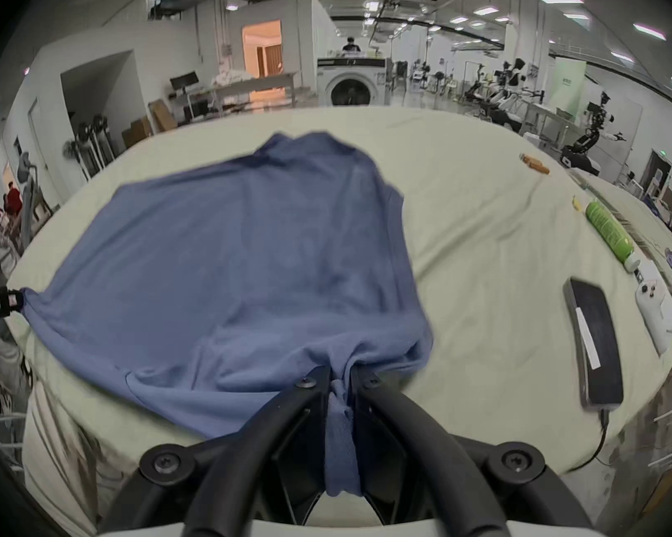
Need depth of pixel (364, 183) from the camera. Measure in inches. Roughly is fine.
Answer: 14
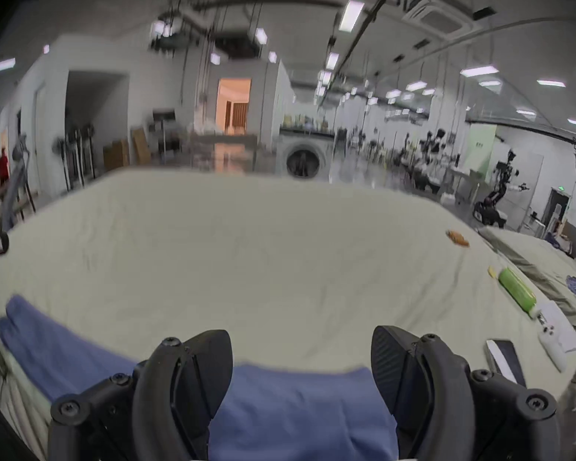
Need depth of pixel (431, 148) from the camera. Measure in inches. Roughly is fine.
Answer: 157
